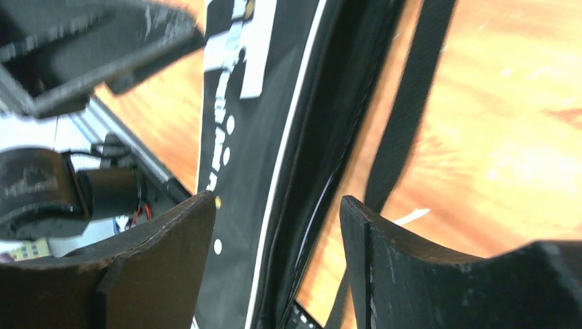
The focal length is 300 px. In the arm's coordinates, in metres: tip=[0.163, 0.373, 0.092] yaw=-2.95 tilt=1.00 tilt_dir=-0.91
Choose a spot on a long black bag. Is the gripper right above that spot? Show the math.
Long black bag: pixel (296, 51)
Going straight down, the gripper lands at: (344, 184)
Offset right in the image ≈ -0.005 m
Offset up in the image ≈ 0.083 m
Image right, in the arm's axes = (cos(yaw), sin(yaw)) = (cos(-2.95), sin(-2.95)) = (-0.982, -0.190)
Image up, in the arm's axes = (-sin(yaw), cos(yaw)) = (0.190, -0.982)
Move = offset right * image right + offset up * image up = -0.005 * (-0.982, -0.190) + 0.083 * (0.190, -0.982) = (0.021, -0.081) m
Goal = tip + move = (0.163, 0.373) + (0.021, -0.081) = (0.184, 0.292) m
Distance to move = sqrt(0.021^2 + (-0.081)^2) = 0.084 m
Lined up (within 0.02 m)? 0.084 >= 0.02, so no
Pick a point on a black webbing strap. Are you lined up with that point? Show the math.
Black webbing strap: pixel (403, 123)
Going straight down, the gripper lands at: (344, 184)
Offset right in the image ≈ 0.042 m
Offset up in the image ≈ 0.041 m
Image right, in the arm's axes = (cos(yaw), sin(yaw)) = (cos(-2.95), sin(-2.95)) = (-0.982, -0.190)
Image up, in the arm's axes = (-sin(yaw), cos(yaw)) = (0.190, -0.982)
Move = offset right * image right + offset up * image up = 0.042 * (-0.982, -0.190) + 0.041 * (0.190, -0.982) = (-0.033, -0.048) m
Goal = tip + move = (0.163, 0.373) + (-0.033, -0.048) = (0.130, 0.325) m
Distance to move = sqrt((-0.033)^2 + (-0.048)^2) = 0.058 m
Lined up (within 0.02 m)? 0.058 >= 0.02, so no
